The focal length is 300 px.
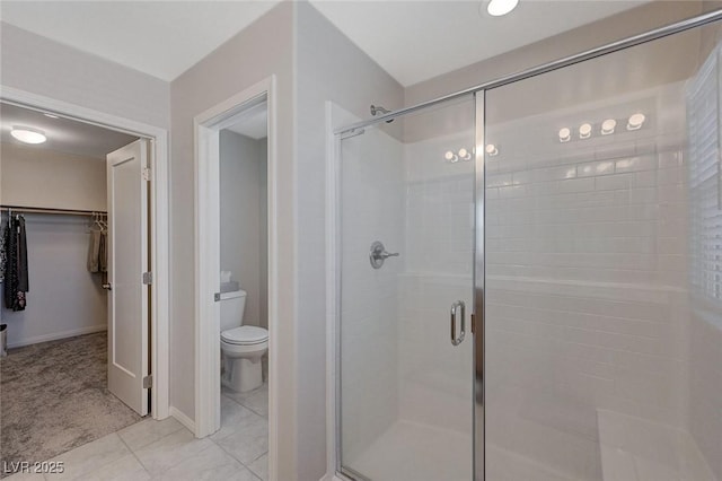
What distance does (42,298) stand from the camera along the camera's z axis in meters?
3.77

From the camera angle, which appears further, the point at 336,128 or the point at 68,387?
the point at 68,387

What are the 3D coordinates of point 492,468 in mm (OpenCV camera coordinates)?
(699, 1209, 1618)

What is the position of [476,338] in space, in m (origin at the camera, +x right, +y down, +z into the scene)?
(0.53, 0.44, 1.38)

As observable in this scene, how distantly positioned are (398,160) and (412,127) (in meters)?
0.26

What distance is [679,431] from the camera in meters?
1.44

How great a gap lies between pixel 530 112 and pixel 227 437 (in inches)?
109

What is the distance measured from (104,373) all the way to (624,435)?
3997mm

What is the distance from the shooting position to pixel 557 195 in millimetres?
1762

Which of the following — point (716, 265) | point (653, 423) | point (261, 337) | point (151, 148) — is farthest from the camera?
point (261, 337)

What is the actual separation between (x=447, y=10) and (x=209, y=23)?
127 centimetres

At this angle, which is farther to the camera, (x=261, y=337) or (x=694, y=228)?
(x=261, y=337)

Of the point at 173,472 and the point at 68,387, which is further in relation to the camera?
the point at 68,387

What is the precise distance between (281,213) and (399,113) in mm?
767

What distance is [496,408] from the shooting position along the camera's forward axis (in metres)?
1.79

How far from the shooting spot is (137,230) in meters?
2.17

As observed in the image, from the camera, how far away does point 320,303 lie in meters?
1.58

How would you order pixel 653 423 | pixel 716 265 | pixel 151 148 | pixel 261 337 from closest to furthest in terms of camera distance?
pixel 716 265 < pixel 653 423 < pixel 151 148 < pixel 261 337

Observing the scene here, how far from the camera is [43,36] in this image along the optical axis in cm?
170

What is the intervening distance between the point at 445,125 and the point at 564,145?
695mm

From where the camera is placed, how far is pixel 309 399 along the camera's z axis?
151 centimetres

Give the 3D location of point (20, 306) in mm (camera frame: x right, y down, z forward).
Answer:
(-3891, 755, 3480)

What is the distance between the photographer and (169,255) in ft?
7.10
